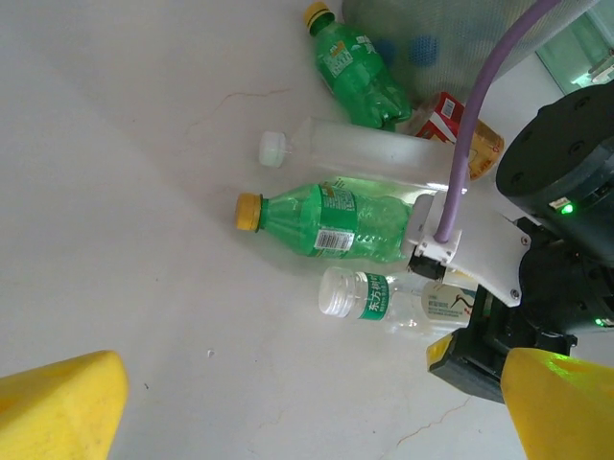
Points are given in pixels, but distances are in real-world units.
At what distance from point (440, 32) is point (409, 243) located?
243mm

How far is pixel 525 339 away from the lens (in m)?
0.221

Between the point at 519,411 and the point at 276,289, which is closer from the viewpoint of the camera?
the point at 519,411

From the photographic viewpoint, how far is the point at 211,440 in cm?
27.3

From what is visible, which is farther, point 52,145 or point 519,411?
point 52,145

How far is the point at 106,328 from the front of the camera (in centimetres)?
27.5

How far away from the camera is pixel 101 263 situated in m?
0.288

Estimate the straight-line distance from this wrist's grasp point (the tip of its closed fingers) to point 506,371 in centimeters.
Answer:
4.8

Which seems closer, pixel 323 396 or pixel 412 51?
pixel 323 396

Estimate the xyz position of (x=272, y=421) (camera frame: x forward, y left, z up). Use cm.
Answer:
(29.0, 2.7, -14.9)

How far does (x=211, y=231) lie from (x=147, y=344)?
0.336 feet

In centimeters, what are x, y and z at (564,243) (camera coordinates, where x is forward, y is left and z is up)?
(20.4, -14.1, -0.8)

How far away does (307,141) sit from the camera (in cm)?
33.0

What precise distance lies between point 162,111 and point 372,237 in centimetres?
22.3

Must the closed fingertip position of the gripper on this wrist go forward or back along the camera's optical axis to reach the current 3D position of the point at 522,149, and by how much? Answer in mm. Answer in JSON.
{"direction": "forward", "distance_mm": 82}

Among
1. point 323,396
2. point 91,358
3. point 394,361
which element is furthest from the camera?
point 394,361

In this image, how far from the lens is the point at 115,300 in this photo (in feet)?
0.928

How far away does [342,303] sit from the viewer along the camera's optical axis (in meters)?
0.303

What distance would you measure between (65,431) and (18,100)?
338mm

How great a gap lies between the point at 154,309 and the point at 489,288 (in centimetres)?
23.6

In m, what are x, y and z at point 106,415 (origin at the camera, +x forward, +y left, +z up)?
(0.087, 0.047, -0.043)

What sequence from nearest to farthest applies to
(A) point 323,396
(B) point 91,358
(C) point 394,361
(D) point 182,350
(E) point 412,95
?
(B) point 91,358 < (D) point 182,350 < (A) point 323,396 < (C) point 394,361 < (E) point 412,95

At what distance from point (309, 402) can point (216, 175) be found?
0.690ft

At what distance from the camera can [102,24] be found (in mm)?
358

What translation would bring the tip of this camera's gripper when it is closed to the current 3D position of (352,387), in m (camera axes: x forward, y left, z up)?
(0.226, -0.037, -0.100)

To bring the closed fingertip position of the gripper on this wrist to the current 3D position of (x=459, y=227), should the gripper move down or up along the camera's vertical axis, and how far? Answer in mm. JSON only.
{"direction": "up", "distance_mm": 36}

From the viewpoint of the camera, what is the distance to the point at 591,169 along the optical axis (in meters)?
0.140
